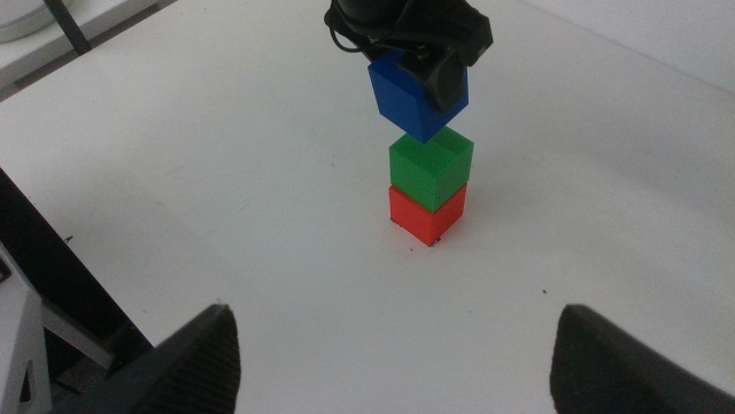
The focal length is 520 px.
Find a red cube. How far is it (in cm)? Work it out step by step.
Location: (427, 224)
Edges: (391, 216), (462, 214)
Size in the image = √((462 - 391)² + (216 - 214)²) = 71 px
Actual size ≈ 6.6 cm
Depth = focal length × actual size / size in the image = 520 × 6.6 / 71 = 48.3 cm
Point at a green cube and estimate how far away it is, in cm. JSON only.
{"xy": [430, 166], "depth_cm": 40.3}
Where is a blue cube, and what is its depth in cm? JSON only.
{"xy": [407, 108], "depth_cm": 35.1}
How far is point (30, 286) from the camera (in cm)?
45.7
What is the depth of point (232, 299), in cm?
46.4
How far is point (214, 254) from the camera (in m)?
0.49
